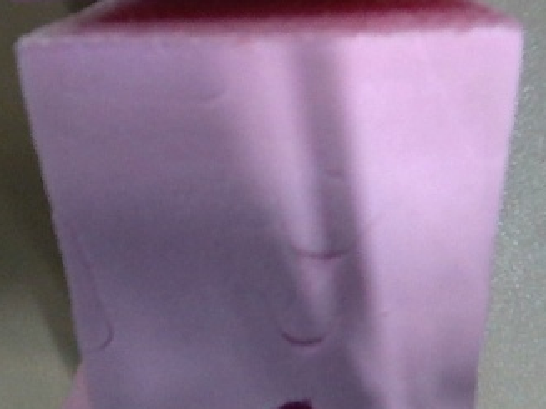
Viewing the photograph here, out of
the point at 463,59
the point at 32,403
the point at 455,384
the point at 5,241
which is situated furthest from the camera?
the point at 32,403

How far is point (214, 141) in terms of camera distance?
80mm

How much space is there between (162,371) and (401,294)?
37 millimetres

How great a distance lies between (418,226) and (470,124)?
0.049 ft

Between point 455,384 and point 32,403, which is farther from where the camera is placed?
point 32,403

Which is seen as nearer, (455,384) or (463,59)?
(463,59)

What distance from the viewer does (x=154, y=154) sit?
0.268 ft

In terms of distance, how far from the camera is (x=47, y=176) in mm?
83

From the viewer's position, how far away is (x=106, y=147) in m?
0.08

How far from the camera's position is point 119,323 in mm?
93

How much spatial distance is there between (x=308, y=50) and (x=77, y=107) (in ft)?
0.09

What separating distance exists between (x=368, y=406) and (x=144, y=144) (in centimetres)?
5.2

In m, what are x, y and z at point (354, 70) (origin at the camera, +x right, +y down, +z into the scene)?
(0.010, -0.016, 0.076)

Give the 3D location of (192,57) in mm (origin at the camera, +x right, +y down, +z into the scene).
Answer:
(-9, -17, 76)

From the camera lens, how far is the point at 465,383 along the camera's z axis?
94 mm

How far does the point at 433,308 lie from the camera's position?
0.09 m

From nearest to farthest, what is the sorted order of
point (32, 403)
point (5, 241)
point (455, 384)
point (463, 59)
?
point (463, 59), point (455, 384), point (5, 241), point (32, 403)

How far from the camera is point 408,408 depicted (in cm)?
9.8

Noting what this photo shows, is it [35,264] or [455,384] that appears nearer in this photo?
[455,384]

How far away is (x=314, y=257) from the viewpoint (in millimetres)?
87

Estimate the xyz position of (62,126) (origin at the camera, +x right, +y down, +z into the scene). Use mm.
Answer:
(-26, -10, 80)

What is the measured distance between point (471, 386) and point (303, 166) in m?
0.04
